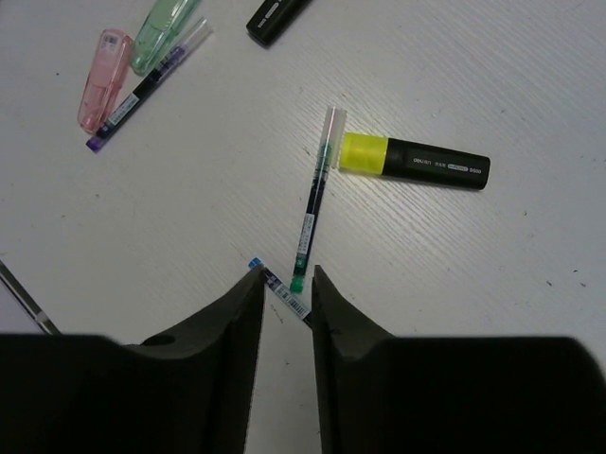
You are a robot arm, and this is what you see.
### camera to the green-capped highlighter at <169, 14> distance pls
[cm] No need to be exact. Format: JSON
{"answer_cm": 30}

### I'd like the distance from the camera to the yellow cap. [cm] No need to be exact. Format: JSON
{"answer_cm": 26}

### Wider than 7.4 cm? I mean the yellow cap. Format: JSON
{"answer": false}

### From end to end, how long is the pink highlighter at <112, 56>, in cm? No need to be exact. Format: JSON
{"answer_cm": 9}

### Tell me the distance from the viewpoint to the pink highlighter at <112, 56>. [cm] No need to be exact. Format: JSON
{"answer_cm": 30}

